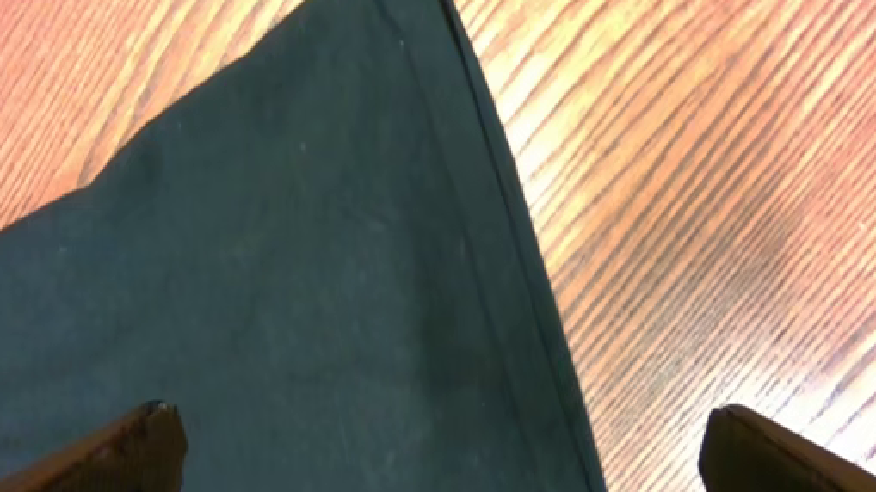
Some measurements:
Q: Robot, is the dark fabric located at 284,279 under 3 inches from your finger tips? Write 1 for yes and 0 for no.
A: 0
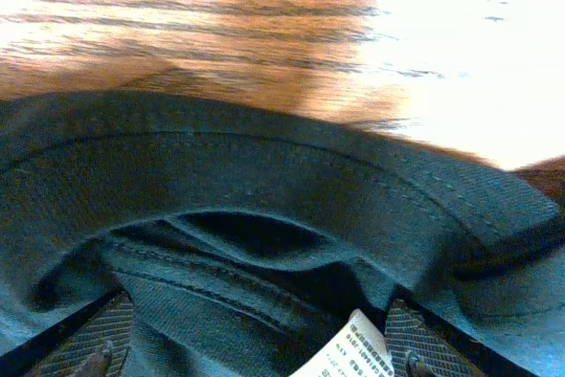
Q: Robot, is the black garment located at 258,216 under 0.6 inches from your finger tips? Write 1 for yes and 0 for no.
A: 0
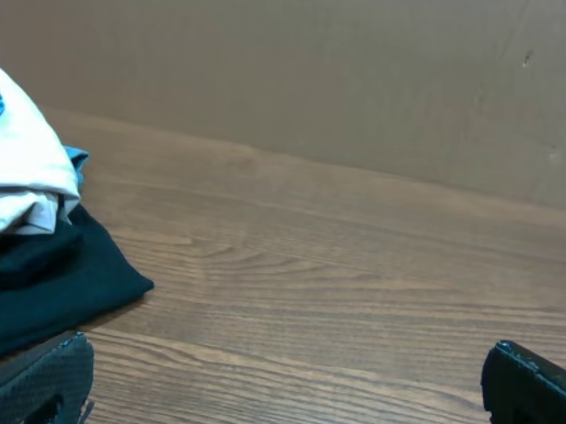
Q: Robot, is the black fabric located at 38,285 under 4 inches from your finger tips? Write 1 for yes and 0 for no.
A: 0
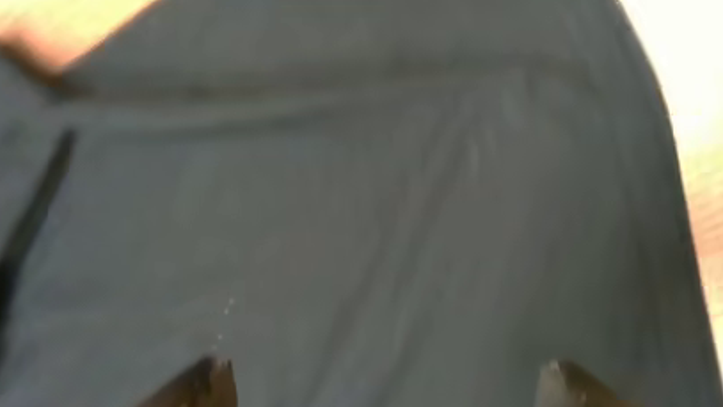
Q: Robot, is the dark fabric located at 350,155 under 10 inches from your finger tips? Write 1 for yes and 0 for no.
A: 1
